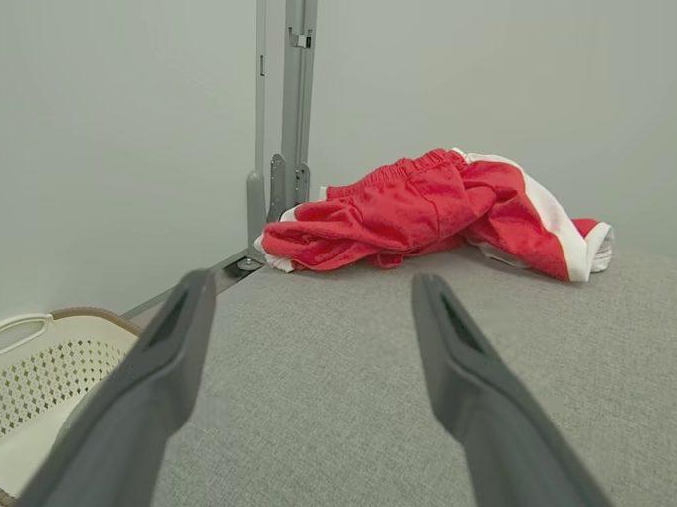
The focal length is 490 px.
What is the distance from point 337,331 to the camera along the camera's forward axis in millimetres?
347

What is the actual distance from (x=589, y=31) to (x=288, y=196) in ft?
2.018

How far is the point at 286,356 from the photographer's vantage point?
0.324 m

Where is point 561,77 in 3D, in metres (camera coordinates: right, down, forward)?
(0.331, -0.264, 0.750)

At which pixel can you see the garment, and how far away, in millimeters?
(432,214), 391 millimeters

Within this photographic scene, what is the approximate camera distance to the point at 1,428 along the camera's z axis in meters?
0.619

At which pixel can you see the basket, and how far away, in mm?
[24,386], 638 mm

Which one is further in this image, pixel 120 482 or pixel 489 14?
pixel 489 14

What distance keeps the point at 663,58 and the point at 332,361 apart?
656mm

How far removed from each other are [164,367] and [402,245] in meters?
0.331

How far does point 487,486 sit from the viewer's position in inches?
2.82

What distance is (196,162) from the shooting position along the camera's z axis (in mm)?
823

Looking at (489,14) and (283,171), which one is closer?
(489,14)

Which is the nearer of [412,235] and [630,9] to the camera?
[412,235]

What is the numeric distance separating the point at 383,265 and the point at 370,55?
604mm

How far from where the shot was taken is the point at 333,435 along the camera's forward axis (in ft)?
0.889

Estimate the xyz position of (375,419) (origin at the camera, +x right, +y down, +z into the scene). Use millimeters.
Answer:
(22, 96, 282)

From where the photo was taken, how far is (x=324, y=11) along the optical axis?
908 millimetres

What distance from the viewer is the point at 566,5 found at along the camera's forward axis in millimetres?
712
